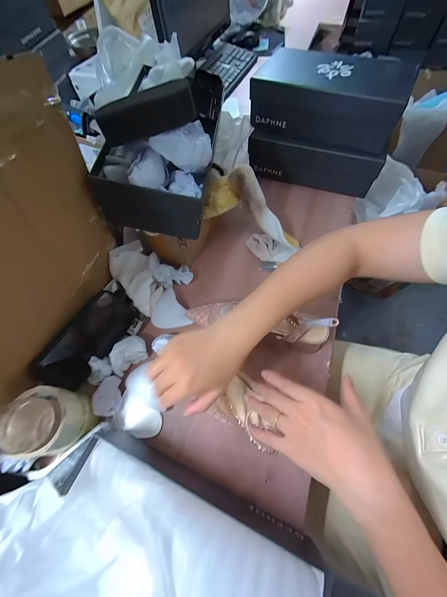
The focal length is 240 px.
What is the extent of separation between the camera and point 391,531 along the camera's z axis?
190mm

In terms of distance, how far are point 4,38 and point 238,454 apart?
3.367 feet

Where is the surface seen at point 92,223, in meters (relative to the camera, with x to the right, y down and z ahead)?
(-0.209, -0.120, 0.383)

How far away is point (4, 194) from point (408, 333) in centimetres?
138.2

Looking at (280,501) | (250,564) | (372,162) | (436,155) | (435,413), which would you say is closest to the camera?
(250,564)

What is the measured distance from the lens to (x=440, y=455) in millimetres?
235

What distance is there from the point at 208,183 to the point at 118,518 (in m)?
0.49

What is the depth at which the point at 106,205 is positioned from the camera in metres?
0.37

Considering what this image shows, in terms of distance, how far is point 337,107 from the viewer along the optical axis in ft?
1.52

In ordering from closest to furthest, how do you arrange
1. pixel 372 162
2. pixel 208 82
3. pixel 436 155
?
pixel 208 82 < pixel 372 162 < pixel 436 155

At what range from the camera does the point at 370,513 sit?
19.4cm

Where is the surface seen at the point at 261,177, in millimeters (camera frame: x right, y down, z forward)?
(100, -312, 621)

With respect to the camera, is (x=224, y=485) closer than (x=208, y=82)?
Yes

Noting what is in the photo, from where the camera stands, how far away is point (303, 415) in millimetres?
251

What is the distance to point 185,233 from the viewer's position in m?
0.41

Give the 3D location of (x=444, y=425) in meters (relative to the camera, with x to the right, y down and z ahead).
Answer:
(0.223, 0.128, 0.241)

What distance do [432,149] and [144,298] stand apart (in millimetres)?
1596

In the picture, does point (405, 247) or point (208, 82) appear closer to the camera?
point (405, 247)

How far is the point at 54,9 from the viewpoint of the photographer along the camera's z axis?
1.38 metres

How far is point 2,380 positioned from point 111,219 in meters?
0.27

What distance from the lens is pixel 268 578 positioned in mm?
210

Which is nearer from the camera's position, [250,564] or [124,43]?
[250,564]

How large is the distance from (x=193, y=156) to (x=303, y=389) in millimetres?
335
